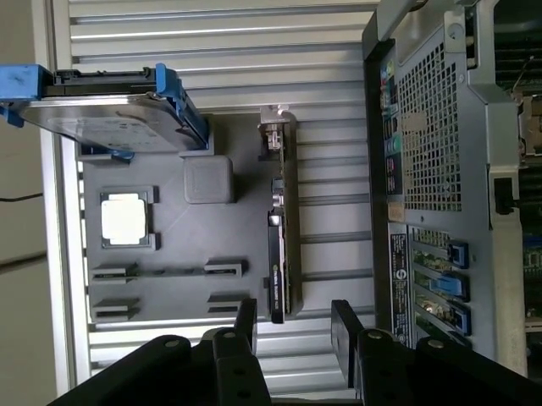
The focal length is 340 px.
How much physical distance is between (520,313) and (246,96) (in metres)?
0.287

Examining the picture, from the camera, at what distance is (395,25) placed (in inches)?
10.35

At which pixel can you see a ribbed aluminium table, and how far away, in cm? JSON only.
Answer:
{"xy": [220, 34], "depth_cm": 34.3}

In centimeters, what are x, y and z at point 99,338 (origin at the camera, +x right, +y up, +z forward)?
(-17.9, -13.8, 34.6)

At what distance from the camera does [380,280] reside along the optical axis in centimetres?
33.2

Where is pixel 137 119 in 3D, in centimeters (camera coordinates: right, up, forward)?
(-8.9, 5.8, 22.2)

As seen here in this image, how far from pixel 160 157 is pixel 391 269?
25.5cm

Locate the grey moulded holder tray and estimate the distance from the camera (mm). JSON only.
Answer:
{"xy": [222, 254], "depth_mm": 339}

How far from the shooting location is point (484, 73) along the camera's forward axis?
7.50 inches

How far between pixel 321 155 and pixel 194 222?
5.77 inches

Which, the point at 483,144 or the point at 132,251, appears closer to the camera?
the point at 483,144

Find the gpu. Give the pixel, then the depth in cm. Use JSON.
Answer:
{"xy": [284, 222], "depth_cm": 26.9}

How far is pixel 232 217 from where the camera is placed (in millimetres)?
338

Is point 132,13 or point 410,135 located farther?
point 132,13

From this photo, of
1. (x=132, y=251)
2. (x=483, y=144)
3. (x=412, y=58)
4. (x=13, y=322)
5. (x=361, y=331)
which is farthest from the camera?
(x=13, y=322)

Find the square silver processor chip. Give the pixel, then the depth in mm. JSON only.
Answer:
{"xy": [127, 218], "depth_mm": 322}

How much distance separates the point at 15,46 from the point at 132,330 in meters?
1.321

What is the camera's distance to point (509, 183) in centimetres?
17.7

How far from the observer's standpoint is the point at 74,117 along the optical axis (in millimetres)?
213

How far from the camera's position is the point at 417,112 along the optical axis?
0.253 meters

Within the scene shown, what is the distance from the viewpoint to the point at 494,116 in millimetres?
175
